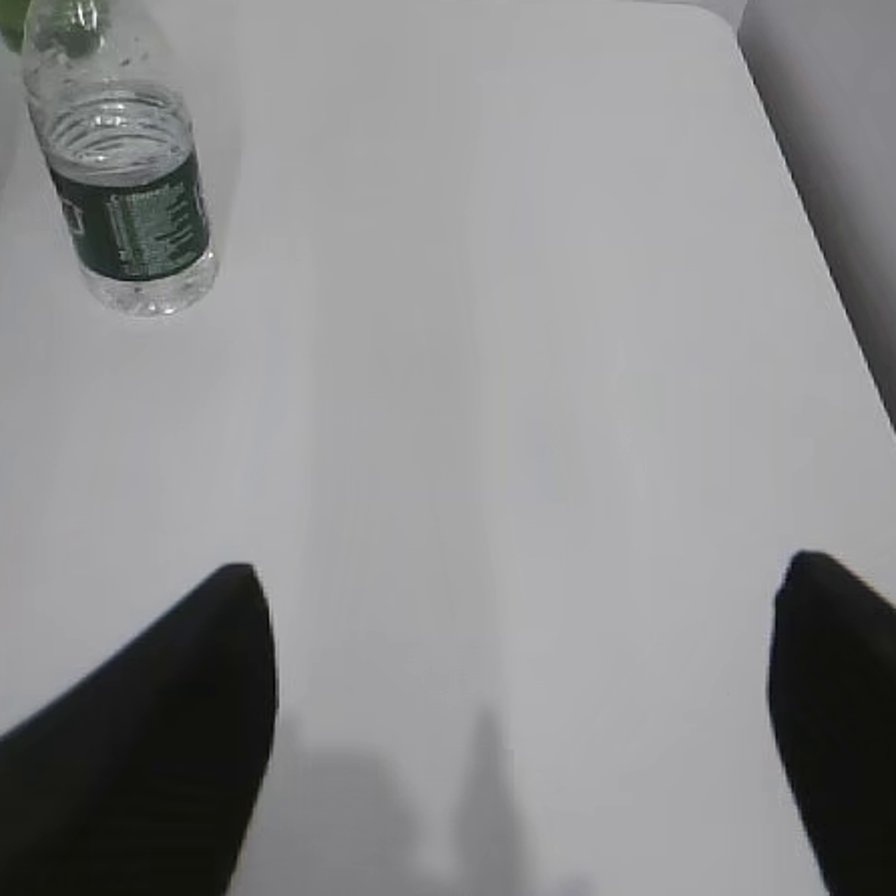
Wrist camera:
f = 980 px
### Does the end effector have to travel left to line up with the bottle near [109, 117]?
Yes

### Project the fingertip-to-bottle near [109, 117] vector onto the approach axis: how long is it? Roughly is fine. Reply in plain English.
290 mm or so.

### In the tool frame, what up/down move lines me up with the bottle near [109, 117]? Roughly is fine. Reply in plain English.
The gripper should go 27 mm up.

